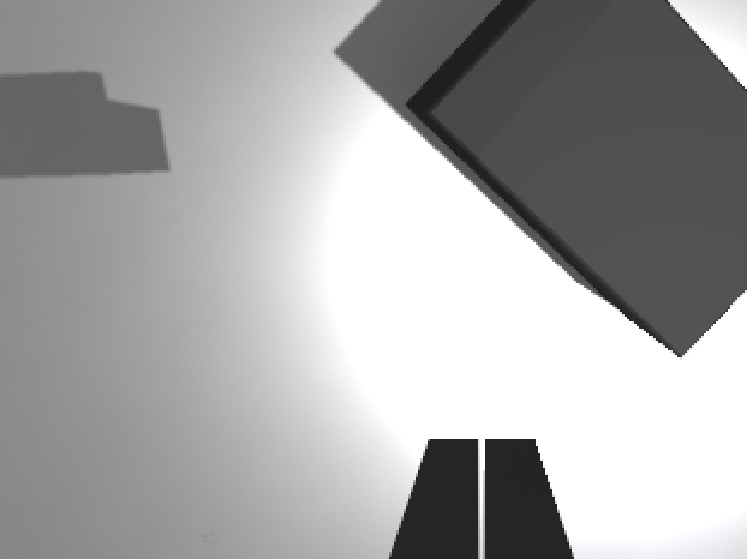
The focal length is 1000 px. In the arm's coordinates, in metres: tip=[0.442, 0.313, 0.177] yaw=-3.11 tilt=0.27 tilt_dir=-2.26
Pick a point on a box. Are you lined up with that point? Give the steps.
Box: pixel (623, 140)
Where the gripper would land: (391, 272)
Gap right in the picture ≈ 0.052 m
Gap up in the picture ≈ 0.041 m
Picture right, in the arm's axes = (cos(yaw), sin(yaw)) = (cos(-3.11), sin(-3.11)) = (-1.000, -0.032)
Picture up, in the arm's axes = (-sin(yaw), cos(yaw)) = (0.032, -1.000)
Move = gap right × picture right + gap up × picture up = 0.052 × (-1.000, -0.032) + 0.041 × (0.032, -1.000) = (-0.051, -0.043) m
Goal = tip + move = (0.442, 0.313) + (-0.051, -0.043) = (0.391, 0.270) m
Length of the move = √((-0.051)² + (-0.043)²) = 0.067 m
Lined up (within 0.02 m)? 0.067 ≥ 0.02, so no
